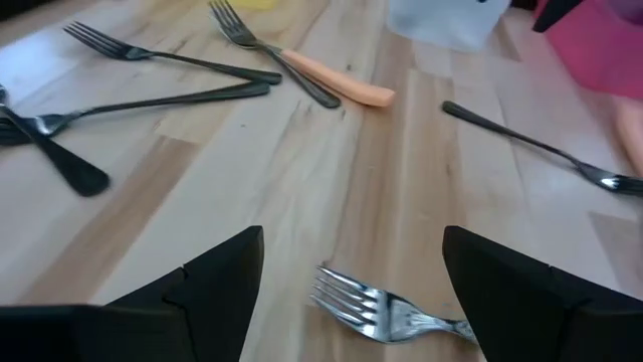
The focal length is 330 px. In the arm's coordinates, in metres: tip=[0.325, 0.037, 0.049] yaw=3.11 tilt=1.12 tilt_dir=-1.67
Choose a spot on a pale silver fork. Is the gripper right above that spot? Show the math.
Pale silver fork: at (377, 309)
Spot straight below the gripper: (330, 310)
Gap right in the picture ≈ 0.022 m
Gap up in the picture ≈ 0.001 m
Picture right, in the arm's axes = (cos(yaw), sin(yaw)) = (cos(3.11), sin(3.11)) = (-1.000, 0.032)
Picture up, in the arm's axes = (-sin(yaw), cos(yaw)) = (-0.032, -1.000)
Move = gap right × picture right + gap up × picture up = 0.022 × (-1.000, 0.032) + 0.001 × (-0.032, -1.000) = (-0.022, 0.000) m
Target = tip + move = (0.325, 0.037) + (-0.022, 0.000) = (0.303, 0.037) m
Distance to move = √((-0.022)² + 0.000²) = 0.022 m
Lined up (within 0.02 m)? 0.022 ≥ 0.02, so no
